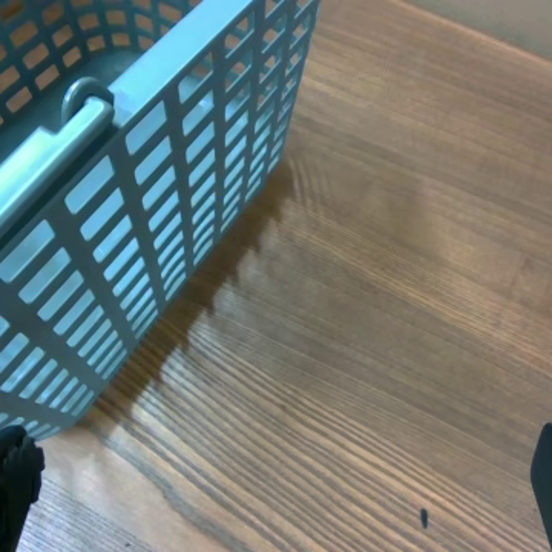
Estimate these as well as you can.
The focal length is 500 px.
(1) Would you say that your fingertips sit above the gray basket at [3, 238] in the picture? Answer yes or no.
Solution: No.
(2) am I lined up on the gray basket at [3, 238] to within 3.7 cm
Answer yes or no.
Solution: No.
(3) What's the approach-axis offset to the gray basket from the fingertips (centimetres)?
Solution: 6.5 cm.
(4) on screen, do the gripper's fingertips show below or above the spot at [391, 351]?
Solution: Below.
